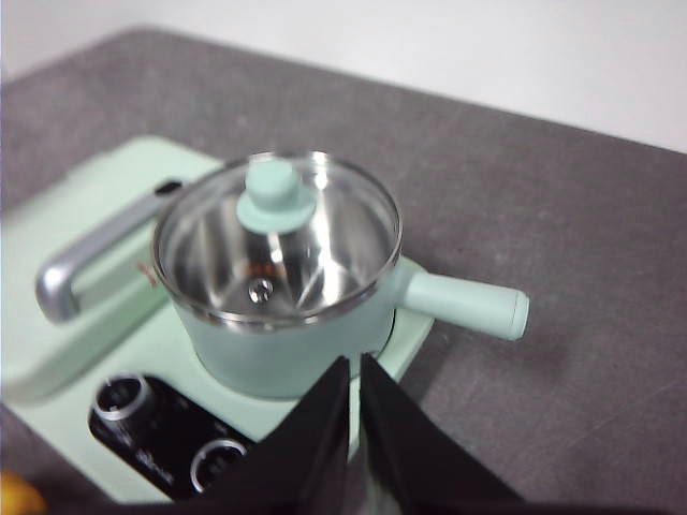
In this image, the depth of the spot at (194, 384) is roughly 33.3 cm.
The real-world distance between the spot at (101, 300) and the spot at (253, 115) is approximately 43.9 cm.
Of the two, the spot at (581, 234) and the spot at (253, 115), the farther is the spot at (253, 115).
